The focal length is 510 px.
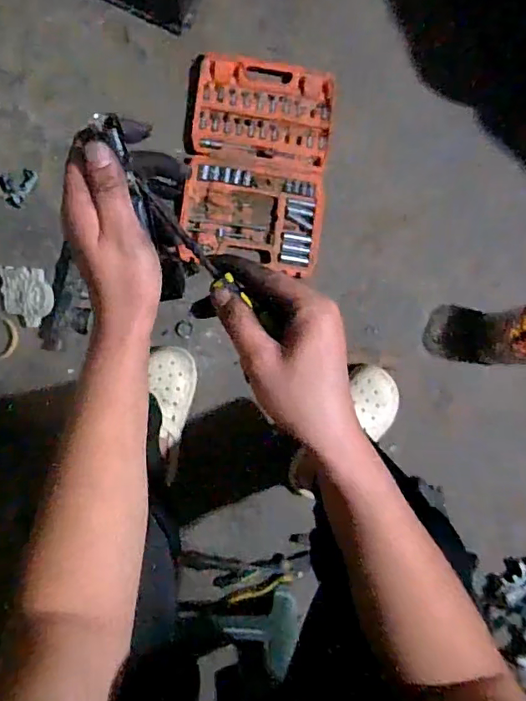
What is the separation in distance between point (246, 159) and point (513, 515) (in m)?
0.849

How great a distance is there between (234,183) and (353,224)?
24.1cm

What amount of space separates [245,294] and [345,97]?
0.772 metres

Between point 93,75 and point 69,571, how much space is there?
3.001ft

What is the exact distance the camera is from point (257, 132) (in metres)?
0.942

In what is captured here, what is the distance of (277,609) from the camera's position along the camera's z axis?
0.823 metres

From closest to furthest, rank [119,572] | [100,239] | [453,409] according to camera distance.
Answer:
1. [100,239]
2. [119,572]
3. [453,409]

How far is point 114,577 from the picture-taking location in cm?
34.3

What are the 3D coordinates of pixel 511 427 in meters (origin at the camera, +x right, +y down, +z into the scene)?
(0.495, 0.154, 1.010)

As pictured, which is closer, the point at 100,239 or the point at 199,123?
the point at 100,239

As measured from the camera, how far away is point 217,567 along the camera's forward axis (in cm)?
88.1

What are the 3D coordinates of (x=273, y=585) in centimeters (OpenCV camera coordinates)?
(1.8, 41.0, 88.5)

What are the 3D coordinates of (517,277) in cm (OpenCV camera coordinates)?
(51.0, -14.7, 101.8)

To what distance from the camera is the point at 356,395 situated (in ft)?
2.848

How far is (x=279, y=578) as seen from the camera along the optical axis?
0.891 metres

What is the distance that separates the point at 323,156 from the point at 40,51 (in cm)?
55.3

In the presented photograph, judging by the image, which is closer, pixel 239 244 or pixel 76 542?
pixel 76 542

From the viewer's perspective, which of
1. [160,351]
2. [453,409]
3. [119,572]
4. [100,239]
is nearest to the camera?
[100,239]

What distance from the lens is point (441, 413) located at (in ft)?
3.213

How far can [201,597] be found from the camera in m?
0.858

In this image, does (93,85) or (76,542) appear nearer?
(76,542)

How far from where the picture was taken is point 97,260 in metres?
0.311

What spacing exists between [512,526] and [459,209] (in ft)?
2.061
